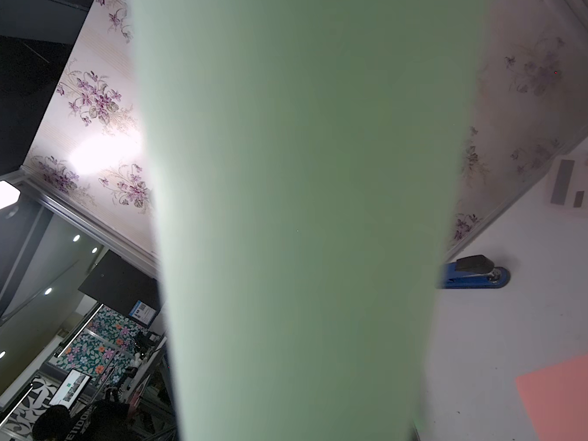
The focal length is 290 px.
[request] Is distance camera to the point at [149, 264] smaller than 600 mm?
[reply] Nope
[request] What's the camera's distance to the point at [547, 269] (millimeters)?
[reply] 521 mm
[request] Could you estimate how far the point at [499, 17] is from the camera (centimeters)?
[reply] 59.0 cm
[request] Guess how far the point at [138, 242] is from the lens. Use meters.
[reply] 0.786 m
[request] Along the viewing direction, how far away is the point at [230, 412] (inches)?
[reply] 2.8 in
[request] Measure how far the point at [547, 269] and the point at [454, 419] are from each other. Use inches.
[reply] 11.2 in
